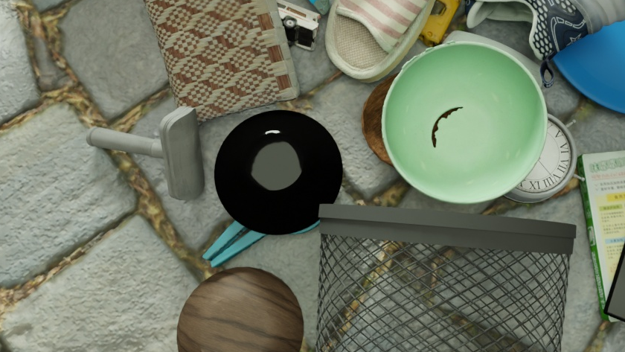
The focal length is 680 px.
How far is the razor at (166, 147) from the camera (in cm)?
66.0
